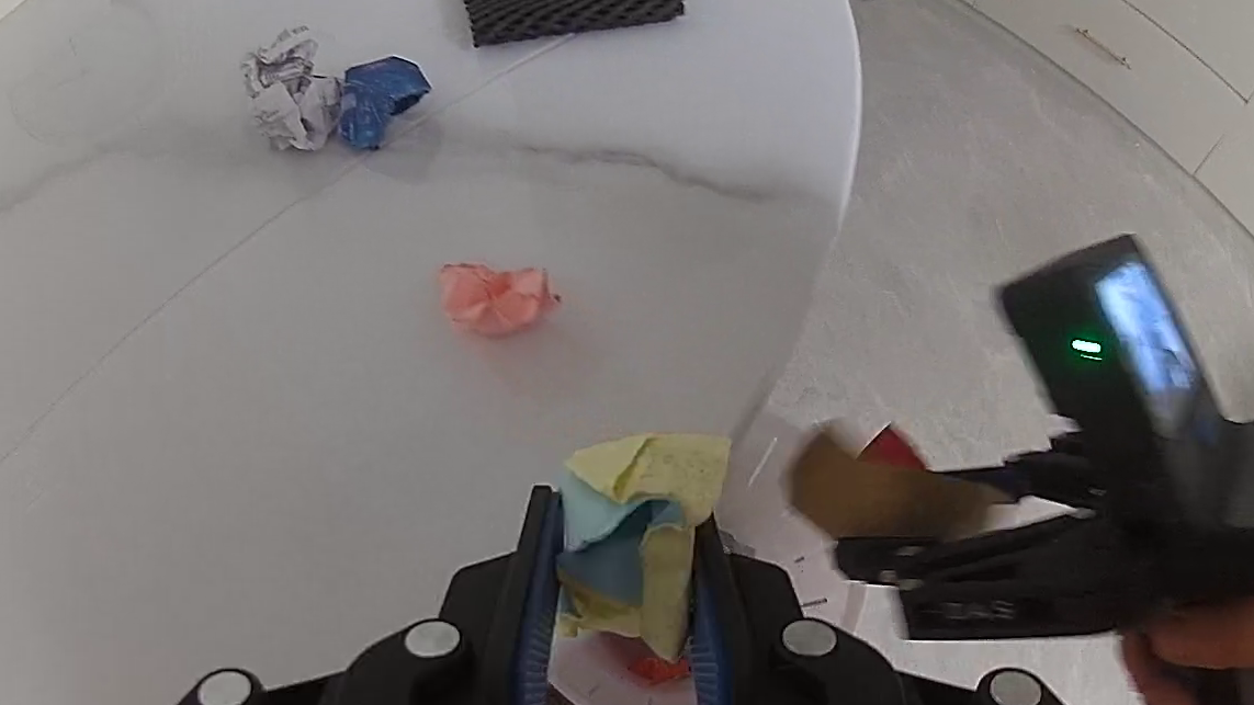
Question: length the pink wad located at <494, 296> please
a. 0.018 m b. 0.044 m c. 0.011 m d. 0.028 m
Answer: b.

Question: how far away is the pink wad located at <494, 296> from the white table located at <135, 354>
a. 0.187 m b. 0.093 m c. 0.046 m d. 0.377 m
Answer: a.

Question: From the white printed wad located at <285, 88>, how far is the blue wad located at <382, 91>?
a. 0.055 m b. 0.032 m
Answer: a.

